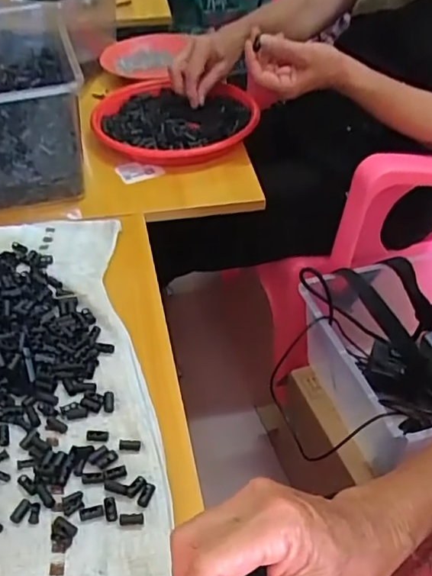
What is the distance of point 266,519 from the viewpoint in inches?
9.94

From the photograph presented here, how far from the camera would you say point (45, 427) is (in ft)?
1.524

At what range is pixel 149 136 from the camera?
2.682 feet

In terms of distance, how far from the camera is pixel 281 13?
39.28 inches

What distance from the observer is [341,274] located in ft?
2.765

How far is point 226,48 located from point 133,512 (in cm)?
71.4

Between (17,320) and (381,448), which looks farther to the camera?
(381,448)

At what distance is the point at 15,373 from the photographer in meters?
0.495

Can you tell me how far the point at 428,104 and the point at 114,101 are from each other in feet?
1.511

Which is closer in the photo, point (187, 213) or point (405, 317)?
point (187, 213)

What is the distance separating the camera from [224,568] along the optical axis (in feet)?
0.799

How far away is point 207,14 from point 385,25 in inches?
43.89

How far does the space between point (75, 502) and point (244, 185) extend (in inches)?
21.29

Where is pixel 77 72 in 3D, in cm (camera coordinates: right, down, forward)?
(-15.5, -23.1, 66.9)

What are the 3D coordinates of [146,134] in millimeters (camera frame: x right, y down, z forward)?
(-98, -205, 830)

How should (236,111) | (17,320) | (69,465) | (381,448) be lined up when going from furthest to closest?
(236,111) > (381,448) > (17,320) > (69,465)

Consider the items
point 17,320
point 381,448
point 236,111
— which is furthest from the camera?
point 236,111

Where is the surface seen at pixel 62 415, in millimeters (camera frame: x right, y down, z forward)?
(-136, 114, 474)

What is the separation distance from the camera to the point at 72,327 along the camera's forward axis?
0.549m

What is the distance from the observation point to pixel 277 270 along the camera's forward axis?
3.106ft

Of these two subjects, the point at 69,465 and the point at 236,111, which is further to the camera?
the point at 236,111

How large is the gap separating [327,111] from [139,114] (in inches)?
11.28

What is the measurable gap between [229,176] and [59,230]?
0.255m
